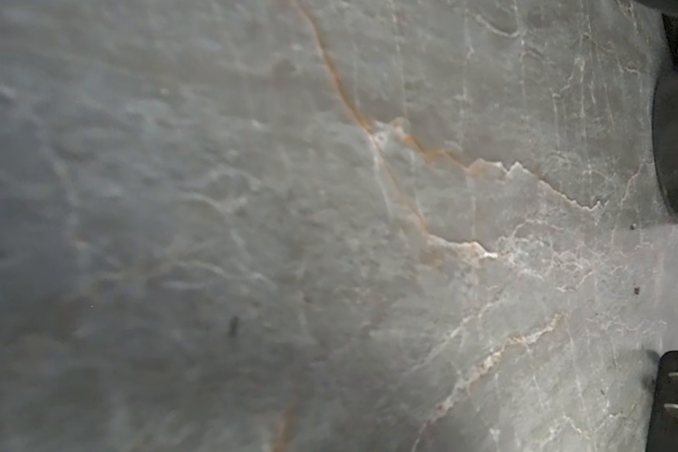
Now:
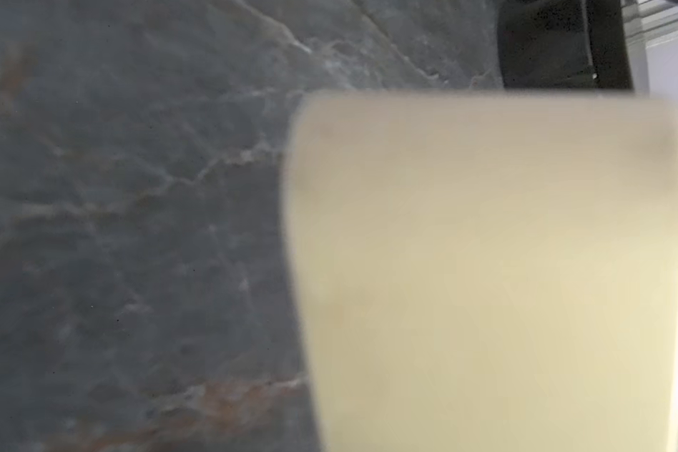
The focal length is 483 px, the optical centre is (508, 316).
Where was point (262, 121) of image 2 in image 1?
[459, 359]
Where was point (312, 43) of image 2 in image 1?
[496, 244]
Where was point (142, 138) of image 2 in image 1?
[373, 442]
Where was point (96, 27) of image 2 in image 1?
[337, 354]
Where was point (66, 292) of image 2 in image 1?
out of view
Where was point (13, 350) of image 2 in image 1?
out of view
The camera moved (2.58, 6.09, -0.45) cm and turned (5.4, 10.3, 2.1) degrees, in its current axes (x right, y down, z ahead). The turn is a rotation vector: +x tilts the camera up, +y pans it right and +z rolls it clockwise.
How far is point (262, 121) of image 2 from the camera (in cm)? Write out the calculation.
Match in image 1: (459, 359)
Lens distortion: small, but non-square pixels can throw off triangulation
Depth by eye: about 10.9 cm
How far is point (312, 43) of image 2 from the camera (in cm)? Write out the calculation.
Match in image 1: (496, 244)
Lens distortion: small, but non-square pixels can throw off triangulation
Depth by eye: about 12.5 cm
